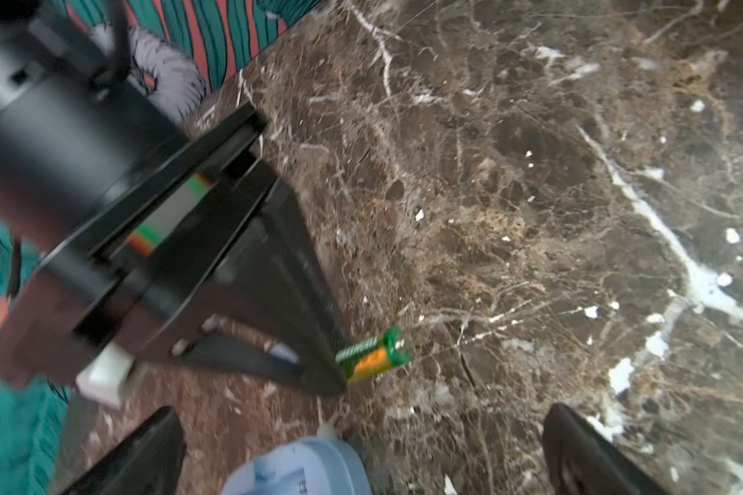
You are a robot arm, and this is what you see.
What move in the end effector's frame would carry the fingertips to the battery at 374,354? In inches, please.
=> In the end effector's own frame, reaching the battery at 374,354 takes a move of 0.2 inches to the right, 0.9 inches down and 1.7 inches forward.
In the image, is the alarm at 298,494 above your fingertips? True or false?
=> False.
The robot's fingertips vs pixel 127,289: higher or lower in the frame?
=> The robot's fingertips are lower in the frame.
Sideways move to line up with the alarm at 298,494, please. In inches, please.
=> Measured sideways from the fingers, the position of the alarm at 298,494 is 1.3 inches to the left.
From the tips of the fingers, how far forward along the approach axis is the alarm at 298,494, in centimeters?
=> Counting only the direction the gripper points, the alarm at 298,494 is ahead of the jaw tips by 5.2 centimeters.
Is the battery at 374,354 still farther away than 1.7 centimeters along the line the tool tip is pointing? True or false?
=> True
